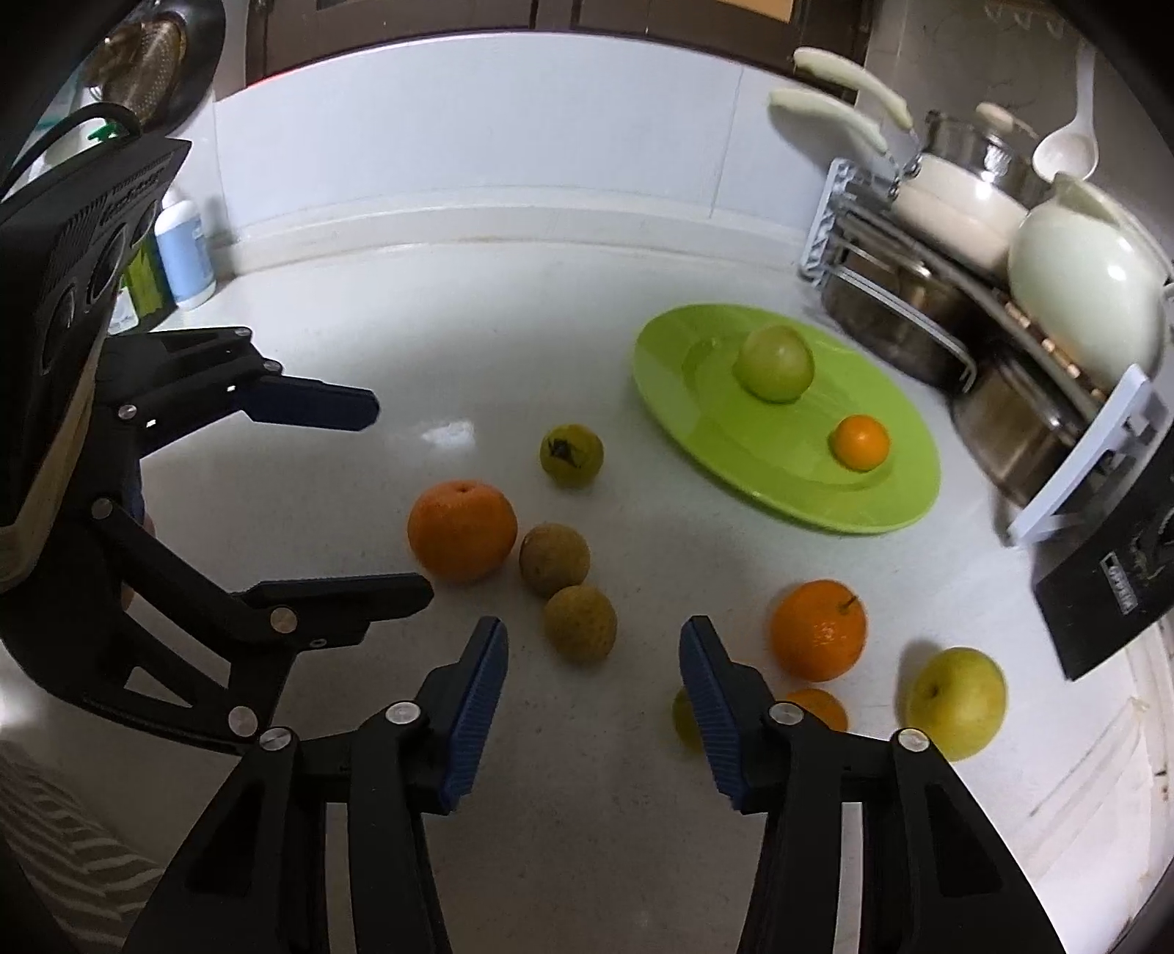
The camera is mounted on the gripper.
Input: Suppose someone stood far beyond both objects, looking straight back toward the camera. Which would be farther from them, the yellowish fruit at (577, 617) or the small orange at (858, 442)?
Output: the yellowish fruit
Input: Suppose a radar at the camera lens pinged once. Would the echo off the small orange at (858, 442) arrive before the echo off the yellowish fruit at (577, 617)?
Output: no
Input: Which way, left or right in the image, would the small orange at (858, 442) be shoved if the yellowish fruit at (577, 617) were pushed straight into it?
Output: right
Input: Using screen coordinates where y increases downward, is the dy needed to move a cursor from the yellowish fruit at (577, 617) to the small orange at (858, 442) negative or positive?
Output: negative
